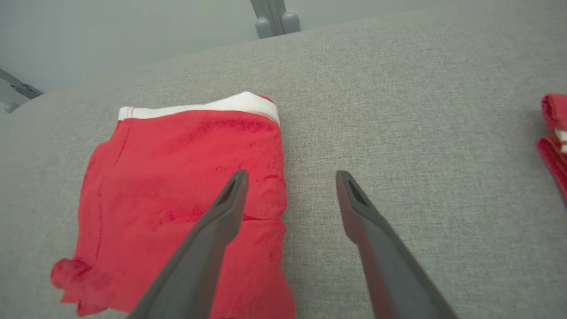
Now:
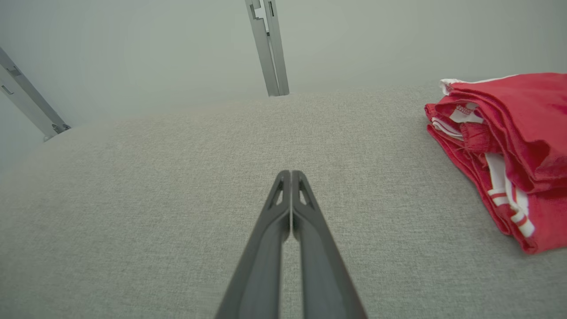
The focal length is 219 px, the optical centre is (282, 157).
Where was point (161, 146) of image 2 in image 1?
hidden
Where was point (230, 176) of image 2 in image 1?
hidden
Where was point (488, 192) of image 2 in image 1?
out of view
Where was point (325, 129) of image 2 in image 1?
[356, 137]
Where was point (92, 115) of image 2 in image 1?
[46, 68]
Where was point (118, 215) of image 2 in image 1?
hidden
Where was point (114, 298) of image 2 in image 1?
out of view
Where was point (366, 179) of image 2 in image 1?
[434, 267]
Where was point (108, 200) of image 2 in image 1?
hidden
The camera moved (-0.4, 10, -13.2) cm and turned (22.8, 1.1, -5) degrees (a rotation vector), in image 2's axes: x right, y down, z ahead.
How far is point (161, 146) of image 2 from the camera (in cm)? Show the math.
In image 1: hidden, so can't triangulate
Depth ≈ 34.7 cm
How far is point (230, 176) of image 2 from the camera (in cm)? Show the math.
In image 1: hidden, so can't triangulate
Depth ≈ 26.5 cm
